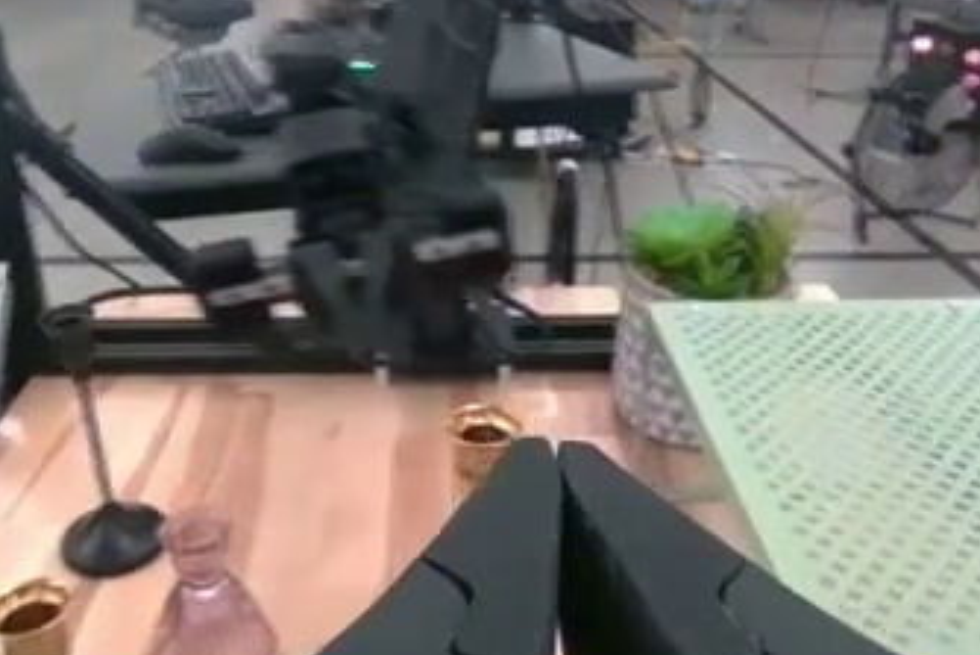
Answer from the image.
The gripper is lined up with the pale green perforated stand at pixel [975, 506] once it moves 21.5cm right and 17.1cm down.
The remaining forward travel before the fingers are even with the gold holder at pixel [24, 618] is 20.0cm.
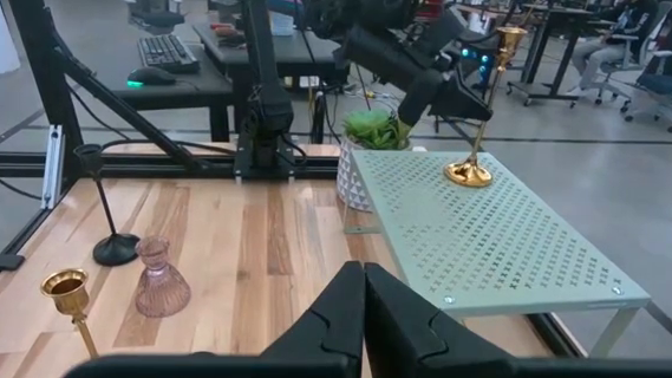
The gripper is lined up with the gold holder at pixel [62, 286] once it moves 22.8cm left and 11.1cm down.
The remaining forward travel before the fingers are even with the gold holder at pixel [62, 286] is 17.5cm.
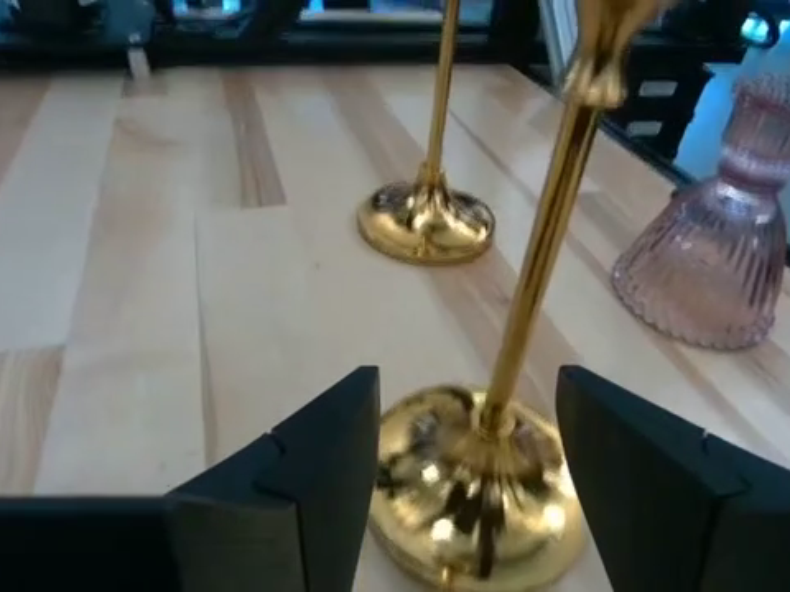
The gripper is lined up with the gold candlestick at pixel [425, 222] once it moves 1.0cm left and 0.4cm up.
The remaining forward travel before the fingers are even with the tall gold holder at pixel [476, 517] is 1.7cm.
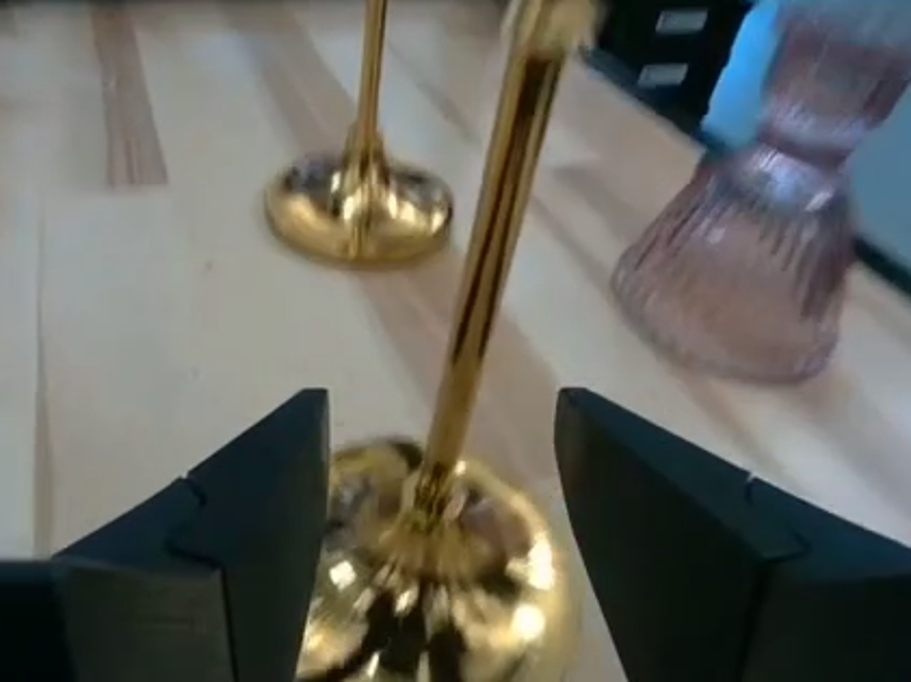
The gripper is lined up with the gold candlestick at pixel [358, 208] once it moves 1.9cm left and 0.4cm up.
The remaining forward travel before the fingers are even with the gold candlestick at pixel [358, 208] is 14.2cm.
